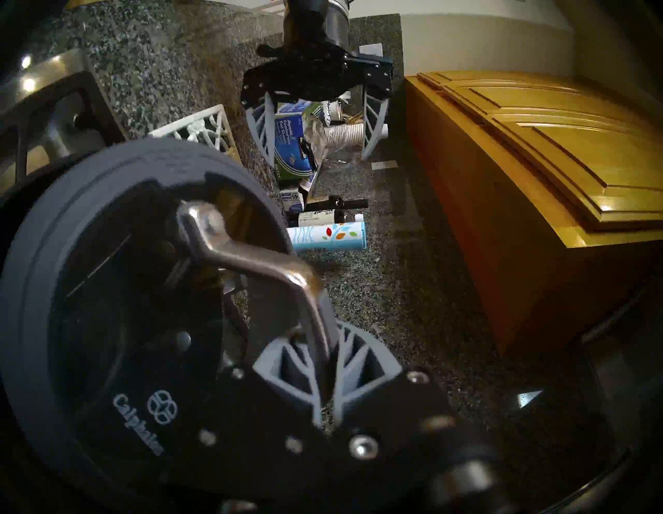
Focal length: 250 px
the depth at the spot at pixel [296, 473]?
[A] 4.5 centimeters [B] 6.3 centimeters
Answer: A
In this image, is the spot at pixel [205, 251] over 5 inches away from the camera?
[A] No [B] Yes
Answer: A
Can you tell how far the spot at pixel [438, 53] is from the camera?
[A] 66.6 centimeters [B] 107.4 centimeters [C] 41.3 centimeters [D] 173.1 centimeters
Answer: B
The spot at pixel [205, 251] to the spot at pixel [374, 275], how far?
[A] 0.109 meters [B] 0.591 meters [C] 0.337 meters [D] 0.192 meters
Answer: B
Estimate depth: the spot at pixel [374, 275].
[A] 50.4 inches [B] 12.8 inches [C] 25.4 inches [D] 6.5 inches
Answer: C
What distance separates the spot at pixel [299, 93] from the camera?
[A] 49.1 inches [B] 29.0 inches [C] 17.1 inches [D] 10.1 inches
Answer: D
